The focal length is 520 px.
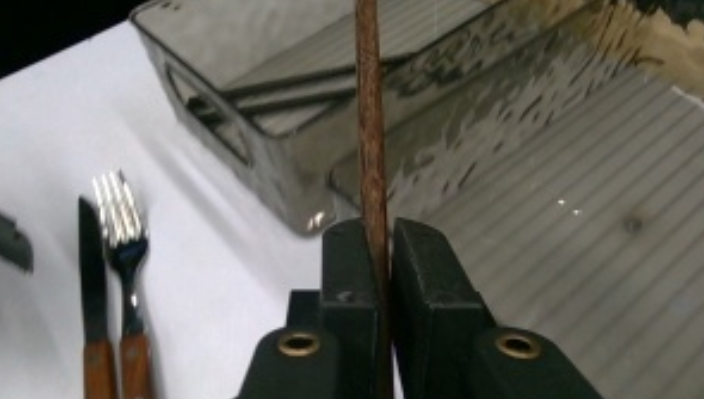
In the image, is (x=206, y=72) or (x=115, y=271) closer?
(x=115, y=271)

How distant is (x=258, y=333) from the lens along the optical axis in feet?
0.804

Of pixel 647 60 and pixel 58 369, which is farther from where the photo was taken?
pixel 647 60

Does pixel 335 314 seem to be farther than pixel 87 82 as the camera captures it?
No

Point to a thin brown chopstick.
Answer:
(366, 103)

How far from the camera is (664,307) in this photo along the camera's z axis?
23.7 centimetres

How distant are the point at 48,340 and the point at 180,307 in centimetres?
6.9

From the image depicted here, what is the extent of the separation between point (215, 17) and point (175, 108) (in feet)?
0.213

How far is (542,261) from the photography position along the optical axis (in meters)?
0.258

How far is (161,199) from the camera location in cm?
30.8

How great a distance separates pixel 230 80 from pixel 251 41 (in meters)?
0.031

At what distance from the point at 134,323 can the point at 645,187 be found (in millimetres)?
272

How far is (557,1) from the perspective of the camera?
307mm

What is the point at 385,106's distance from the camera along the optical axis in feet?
0.822

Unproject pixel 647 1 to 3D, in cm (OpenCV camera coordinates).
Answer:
(16.8, -11.3, 30.8)

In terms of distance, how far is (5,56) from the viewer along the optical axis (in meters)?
0.436

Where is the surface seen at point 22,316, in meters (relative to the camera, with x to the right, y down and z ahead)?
(-0.174, 0.062, 0.263)

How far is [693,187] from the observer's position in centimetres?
27.9
